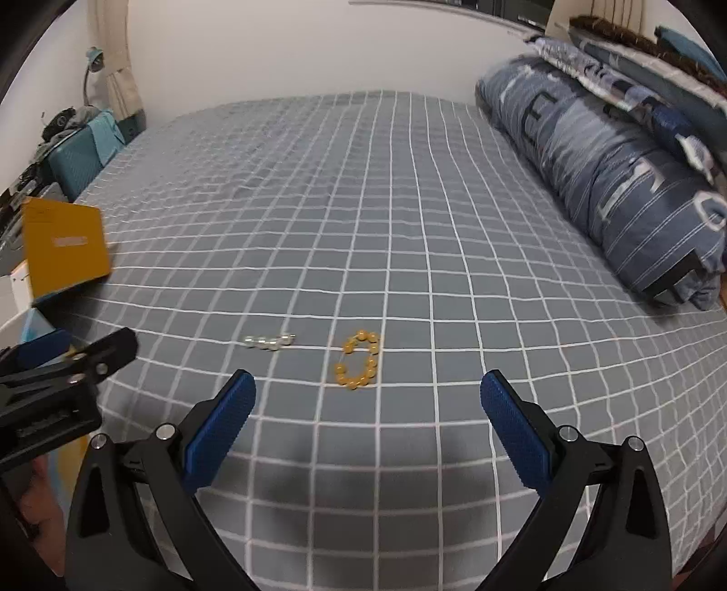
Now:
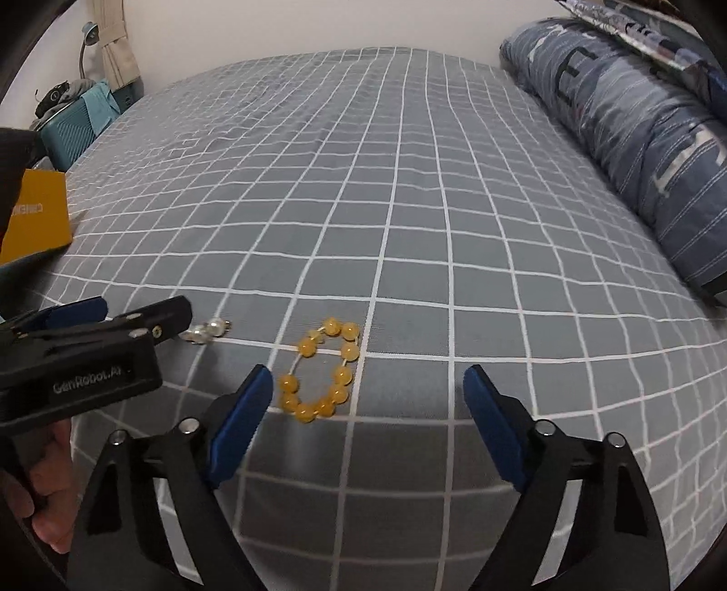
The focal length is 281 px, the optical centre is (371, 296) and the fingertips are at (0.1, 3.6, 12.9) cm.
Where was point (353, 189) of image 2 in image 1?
[361, 241]
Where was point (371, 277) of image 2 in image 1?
[381, 305]
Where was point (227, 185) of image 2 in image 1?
[263, 234]
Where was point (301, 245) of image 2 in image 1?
[332, 284]
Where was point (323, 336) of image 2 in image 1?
[357, 340]
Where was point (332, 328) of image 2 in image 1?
[362, 335]
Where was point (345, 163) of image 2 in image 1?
[352, 217]
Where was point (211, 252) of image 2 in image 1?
[266, 289]
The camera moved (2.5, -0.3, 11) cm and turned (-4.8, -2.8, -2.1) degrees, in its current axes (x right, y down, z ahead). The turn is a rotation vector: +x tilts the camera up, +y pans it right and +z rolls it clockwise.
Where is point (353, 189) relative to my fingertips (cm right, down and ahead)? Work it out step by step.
Match in image 1: (361, 241)
Lens distortion: too large to triangulate
Depth ≈ 25.5 cm
Right of the camera ≈ -1.7 cm
Down from the camera ≈ -10.2 cm
From the fingertips = (right, down, depth) − fingertips = (-1.7, -10.2, 25.5) − (0.1, 3.6, 12.9) = (-1.8, -13.8, 12.6) cm
Between the fingers? no
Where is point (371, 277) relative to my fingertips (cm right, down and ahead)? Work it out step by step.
Match in image 1: (381, 305)
Lens distortion: small
Without the rotation = (381, 305) rotated by (4.8, 2.8, 2.1) degrees = (395, 282)
Disparity in x = 395 − 371 = 24 px
Pixels from centre = 395 − 371 = 24 px
Depth = (focal length × move right − pixels from centre × move ahead) / disparity = (281 × 2.5 − 24 × 11) / 24 = (702.5 − 264) / 24 = 438.5 / 24 = 18.3 cm
Right of the camera = (x − centre x) × depth / focal length = (371 − 371) × 18.3 / 281 = 0.0 cm
Down from the camera = (y − centre y) × depth / focal length = (277 − 296) × 18.3 / 281 = -1.2 cm
From the fingertips = (right, down, depth) − fingertips = (0.0, -1.2, 18.3) − (0.1, 3.6, 12.9) = (-0.1, -4.8, 5.4) cm
Between the fingers? no
